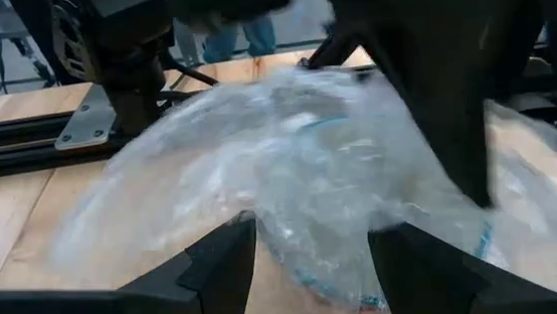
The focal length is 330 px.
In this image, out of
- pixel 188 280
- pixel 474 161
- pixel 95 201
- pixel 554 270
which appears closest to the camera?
pixel 188 280

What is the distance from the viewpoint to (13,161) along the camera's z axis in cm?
31.3

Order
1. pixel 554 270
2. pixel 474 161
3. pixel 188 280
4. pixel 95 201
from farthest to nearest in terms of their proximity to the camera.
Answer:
pixel 95 201
pixel 554 270
pixel 474 161
pixel 188 280

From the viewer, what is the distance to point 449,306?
62 millimetres

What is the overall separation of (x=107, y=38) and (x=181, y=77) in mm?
175

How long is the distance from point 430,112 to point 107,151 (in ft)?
0.98

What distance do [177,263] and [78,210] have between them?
24.6cm

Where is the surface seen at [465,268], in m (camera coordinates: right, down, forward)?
(0.039, 0.023, 0.065)

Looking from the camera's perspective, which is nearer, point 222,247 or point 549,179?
point 222,247

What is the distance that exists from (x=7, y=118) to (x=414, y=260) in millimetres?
480

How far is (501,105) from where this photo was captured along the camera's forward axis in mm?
307

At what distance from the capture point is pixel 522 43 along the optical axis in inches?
11.69

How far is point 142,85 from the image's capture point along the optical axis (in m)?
0.29

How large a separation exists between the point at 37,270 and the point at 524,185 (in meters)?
0.36

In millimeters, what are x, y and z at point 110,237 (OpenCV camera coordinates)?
(-127, 60, 245)

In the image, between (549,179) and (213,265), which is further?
(549,179)

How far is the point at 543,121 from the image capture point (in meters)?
0.29

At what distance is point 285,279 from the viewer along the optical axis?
201 millimetres

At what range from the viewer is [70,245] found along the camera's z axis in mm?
244

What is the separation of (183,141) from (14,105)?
0.902 ft

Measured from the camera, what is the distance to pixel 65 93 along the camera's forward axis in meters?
0.43

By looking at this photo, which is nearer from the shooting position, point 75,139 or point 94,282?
point 94,282

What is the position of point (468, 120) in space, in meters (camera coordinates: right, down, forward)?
(0.057, -0.011, 0.096)
